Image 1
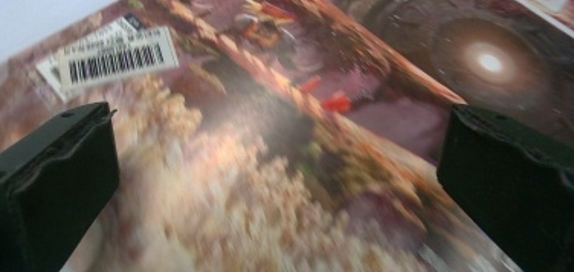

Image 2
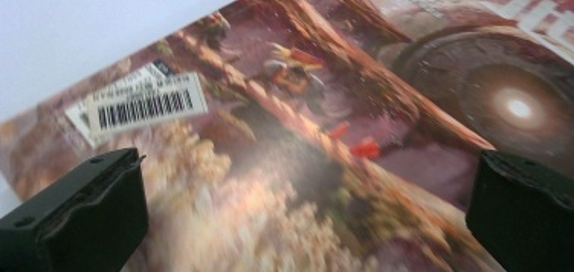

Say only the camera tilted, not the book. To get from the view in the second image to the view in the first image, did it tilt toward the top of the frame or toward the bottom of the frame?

toward the bottom of the frame

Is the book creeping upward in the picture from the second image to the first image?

yes

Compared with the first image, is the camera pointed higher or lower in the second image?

higher

